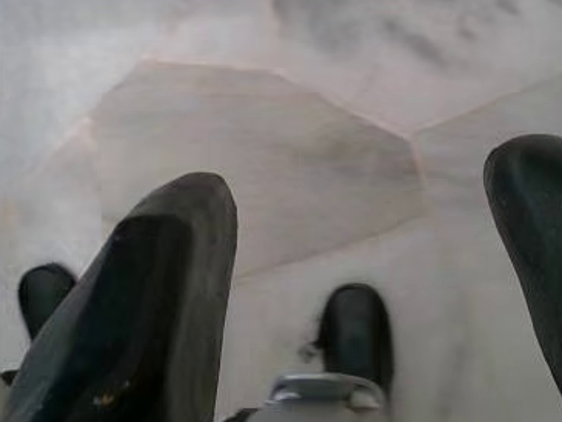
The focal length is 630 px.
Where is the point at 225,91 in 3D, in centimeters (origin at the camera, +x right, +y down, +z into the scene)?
(-5.9, -12.7, 65.7)

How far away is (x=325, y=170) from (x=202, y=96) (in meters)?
0.153

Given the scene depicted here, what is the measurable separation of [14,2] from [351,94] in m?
0.387

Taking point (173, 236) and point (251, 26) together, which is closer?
point (173, 236)

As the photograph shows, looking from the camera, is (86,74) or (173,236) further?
(86,74)

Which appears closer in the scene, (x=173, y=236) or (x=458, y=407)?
(x=173, y=236)

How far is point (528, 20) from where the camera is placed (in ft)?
2.032

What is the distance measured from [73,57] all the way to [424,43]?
37.9 cm

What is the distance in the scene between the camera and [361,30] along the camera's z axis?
0.637 metres

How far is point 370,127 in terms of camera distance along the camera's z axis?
2.108 ft

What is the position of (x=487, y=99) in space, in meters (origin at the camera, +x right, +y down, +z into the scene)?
(0.213, -0.115, 0.629)

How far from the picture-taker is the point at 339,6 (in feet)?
2.093

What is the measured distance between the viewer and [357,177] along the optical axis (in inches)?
25.48

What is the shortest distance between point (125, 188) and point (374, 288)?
0.937 feet

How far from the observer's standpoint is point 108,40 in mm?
667

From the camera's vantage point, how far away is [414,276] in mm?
647

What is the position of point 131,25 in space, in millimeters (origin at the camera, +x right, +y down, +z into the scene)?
(-162, -201, 663)

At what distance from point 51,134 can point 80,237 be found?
0.117m

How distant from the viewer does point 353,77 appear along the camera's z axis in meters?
0.641

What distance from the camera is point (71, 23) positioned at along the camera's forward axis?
671 millimetres
